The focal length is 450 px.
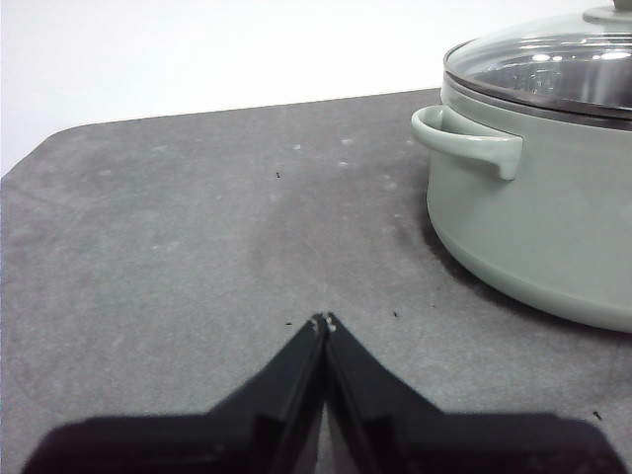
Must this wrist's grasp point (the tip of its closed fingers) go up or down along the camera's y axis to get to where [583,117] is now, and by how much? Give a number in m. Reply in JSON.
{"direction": "up", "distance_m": 0.084}

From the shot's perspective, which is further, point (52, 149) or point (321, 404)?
point (52, 149)

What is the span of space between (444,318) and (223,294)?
0.525 feet

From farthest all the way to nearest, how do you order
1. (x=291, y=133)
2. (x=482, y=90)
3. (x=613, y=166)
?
(x=291, y=133) > (x=482, y=90) > (x=613, y=166)

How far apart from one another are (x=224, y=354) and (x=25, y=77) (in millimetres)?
610

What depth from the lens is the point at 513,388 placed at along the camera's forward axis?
0.25 meters

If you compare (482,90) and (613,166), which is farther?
(482,90)

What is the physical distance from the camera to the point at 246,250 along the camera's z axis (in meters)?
0.38

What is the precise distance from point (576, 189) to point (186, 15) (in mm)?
620

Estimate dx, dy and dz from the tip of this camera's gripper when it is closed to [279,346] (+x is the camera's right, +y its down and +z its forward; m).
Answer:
(-0.028, 0.043, 0.155)

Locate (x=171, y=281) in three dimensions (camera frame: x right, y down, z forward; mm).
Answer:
(-119, 35, 352)

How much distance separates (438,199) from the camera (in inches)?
12.70

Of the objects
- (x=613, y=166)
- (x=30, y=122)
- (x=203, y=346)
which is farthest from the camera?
(x=30, y=122)

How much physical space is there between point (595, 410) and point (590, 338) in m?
0.05

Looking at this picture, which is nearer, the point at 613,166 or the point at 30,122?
the point at 613,166

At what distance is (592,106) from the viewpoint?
8.33 inches

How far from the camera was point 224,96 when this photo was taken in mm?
731

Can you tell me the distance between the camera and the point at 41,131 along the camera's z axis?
2.290ft

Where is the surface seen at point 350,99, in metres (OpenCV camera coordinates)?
(0.044, -0.228, 0.740)

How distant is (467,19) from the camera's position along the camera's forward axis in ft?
2.41

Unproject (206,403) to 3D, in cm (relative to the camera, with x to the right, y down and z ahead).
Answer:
(-6.6, 9.4, 25.5)

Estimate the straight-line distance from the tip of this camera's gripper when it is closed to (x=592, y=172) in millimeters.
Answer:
166

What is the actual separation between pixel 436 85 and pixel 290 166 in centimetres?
39.4

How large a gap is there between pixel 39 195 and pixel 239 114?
0.32 meters

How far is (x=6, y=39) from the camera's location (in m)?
0.63

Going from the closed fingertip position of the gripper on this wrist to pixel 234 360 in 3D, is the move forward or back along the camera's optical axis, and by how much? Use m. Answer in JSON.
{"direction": "forward", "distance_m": 0.146}

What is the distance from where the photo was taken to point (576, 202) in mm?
228
